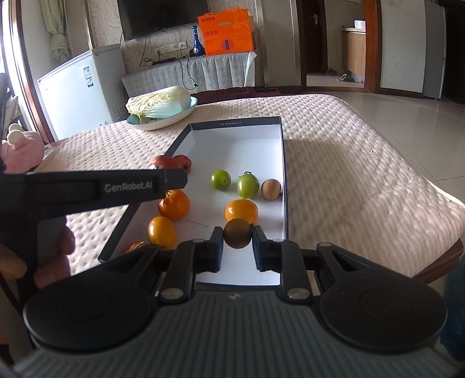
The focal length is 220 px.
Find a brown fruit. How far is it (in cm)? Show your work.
Position in the image: (272, 187)
Edge pixels: (271, 178), (271, 200)
Size in pixels = 200 − 178 = 22 px
Actual size ≈ 2.5 cm
Distance from the camera = focal length × actual size ÷ size in pixels = 220 × 2.5 ÷ 22 = 25.0 cm
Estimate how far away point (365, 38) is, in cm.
196.6
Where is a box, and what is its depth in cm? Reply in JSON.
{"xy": [226, 33], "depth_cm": 142.2}
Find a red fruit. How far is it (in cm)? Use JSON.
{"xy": [184, 162], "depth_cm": 31.4}
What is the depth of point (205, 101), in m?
1.792
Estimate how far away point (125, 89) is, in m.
1.852
